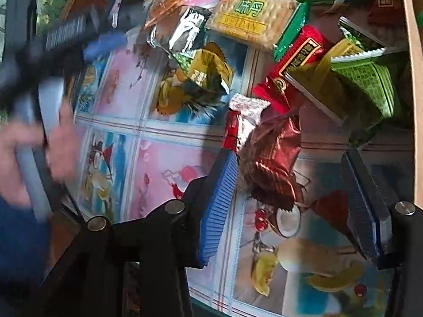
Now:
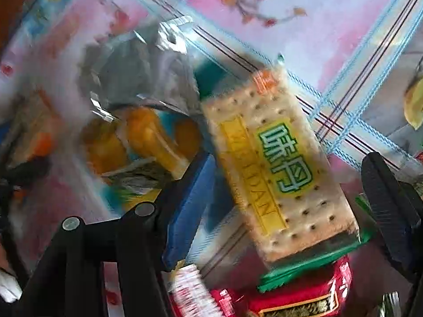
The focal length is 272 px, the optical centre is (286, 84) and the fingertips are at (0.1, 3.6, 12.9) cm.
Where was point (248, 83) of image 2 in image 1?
[220, 3]
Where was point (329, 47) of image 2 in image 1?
out of view
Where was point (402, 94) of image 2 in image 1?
out of view
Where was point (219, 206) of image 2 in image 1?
[239, 60]
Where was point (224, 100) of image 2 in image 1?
[214, 16]
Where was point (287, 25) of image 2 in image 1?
out of view
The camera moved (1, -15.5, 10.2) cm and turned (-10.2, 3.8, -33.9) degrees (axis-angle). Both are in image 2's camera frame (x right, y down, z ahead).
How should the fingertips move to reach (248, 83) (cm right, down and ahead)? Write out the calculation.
In image 1: (220, 3)
Lens distortion: too large to triangulate
Depth ≈ 13.7 cm
Right of the camera = (x - centre x) × depth / focal length = (248 - 286) × 13.7 / 272 = -1.9 cm
Down from the camera = (y - centre y) × depth / focal length = (83 - 84) × 13.7 / 272 = -0.1 cm
From the fingertips = (right, down, depth) - fingertips = (-1.9, -0.1, 13.7) - (0.1, 3.6, 12.9) = (-2.0, -3.7, 0.8) cm
Between the fingers? no
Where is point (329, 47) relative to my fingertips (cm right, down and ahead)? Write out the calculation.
In image 1: out of view, so can't triangulate
Depth ≈ 16.1 cm
Right of the camera = (x - centre x) × depth / focal length = (329 - 286) × 16.1 / 272 = 2.5 cm
Down from the camera = (y - centre y) × depth / focal length = (47 - 84) × 16.1 / 272 = -2.2 cm
From the fingertips = (right, down, depth) - fingertips = (2.5, -2.2, 16.1) - (0.1, 3.6, 12.9) = (2.4, -5.8, 3.2) cm
Between the fingers? no
